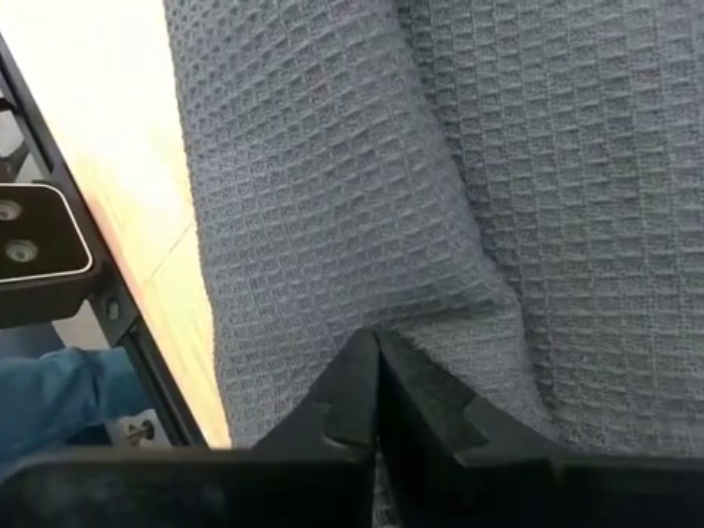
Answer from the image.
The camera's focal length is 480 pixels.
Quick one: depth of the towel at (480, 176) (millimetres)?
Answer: 105 millimetres
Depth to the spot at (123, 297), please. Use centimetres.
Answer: 17.8 centimetres
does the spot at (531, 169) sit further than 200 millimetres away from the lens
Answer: no
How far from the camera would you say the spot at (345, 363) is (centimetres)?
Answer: 8.4 centimetres
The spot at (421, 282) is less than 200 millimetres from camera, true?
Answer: yes
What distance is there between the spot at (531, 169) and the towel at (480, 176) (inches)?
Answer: 0.4 inches
